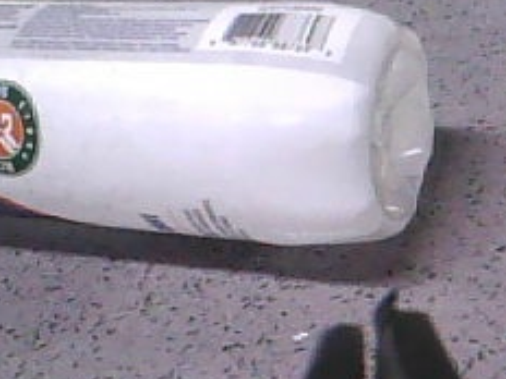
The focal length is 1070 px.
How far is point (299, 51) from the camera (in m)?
0.289
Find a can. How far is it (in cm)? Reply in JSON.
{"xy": [230, 120], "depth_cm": 28.7}
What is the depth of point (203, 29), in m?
0.306
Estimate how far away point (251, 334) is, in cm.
31.1
